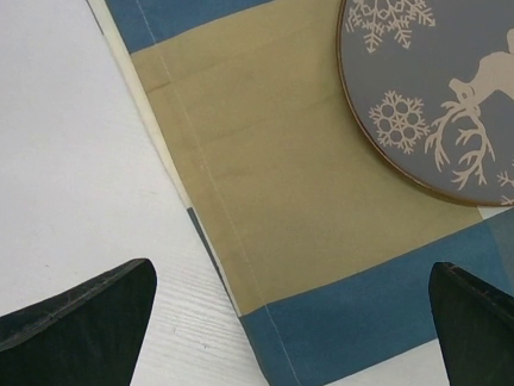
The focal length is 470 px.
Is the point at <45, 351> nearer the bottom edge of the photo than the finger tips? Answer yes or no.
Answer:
yes
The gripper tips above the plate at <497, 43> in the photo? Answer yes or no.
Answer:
no
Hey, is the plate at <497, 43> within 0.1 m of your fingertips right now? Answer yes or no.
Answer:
no
